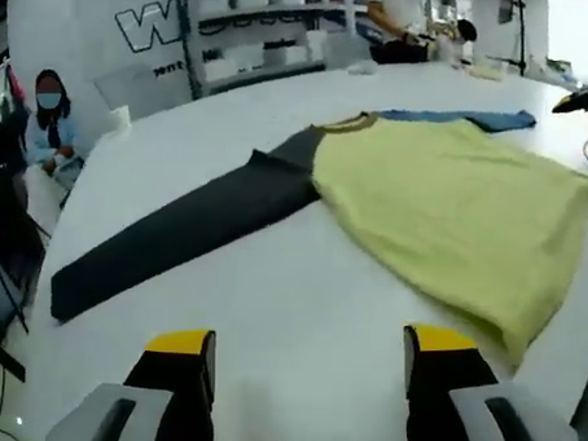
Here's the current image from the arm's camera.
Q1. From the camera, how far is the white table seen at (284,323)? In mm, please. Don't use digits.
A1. One hundred seventy-three millimetres

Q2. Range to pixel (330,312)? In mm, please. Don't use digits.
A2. One hundred seventy-five millimetres

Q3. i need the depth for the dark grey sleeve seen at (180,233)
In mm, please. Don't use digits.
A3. Two hundred sixty-five millimetres

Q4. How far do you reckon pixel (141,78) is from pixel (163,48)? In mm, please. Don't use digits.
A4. One thousand three hundred fifty-eight millimetres

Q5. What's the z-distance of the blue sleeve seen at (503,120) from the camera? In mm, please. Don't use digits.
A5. Four hundred thirty-five millimetres

